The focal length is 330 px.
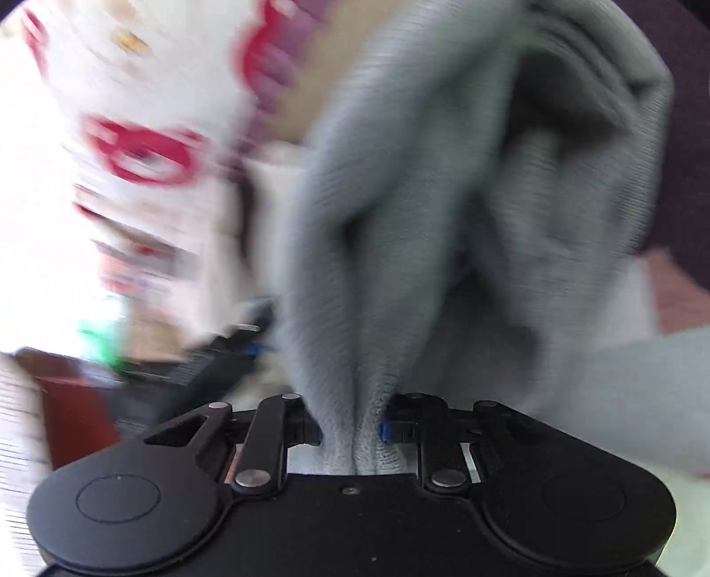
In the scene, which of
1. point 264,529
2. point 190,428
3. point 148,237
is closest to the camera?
point 264,529

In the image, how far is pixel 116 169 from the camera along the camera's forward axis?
1.586 feet

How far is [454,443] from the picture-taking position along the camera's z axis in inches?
2.62

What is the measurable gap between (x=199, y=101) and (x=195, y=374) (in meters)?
0.371

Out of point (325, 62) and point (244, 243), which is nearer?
point (325, 62)

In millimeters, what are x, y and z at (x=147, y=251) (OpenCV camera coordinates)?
(-562, -168, 802)

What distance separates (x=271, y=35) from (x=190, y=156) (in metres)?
0.275

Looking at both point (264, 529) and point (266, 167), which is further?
point (266, 167)

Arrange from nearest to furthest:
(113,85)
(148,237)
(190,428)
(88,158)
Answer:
(190,428), (113,85), (88,158), (148,237)

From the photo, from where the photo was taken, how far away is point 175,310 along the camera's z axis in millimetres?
777

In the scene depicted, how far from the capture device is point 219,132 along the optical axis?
42.3 cm

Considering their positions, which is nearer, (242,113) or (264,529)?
(264,529)

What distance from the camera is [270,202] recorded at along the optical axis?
469 mm

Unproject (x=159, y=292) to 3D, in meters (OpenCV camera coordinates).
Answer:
(-0.508, -0.051, 0.789)

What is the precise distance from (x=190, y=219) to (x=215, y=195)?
0.130 m

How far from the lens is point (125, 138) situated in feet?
1.331

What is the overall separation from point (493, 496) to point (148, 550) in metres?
0.056

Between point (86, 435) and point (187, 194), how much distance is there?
588 mm

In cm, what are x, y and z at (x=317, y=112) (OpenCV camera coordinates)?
(-4.4, -27.5, 40.3)

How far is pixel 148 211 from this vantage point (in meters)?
0.635

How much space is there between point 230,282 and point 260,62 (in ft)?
0.944

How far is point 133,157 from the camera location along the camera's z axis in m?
0.454

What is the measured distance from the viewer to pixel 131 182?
20.69 inches
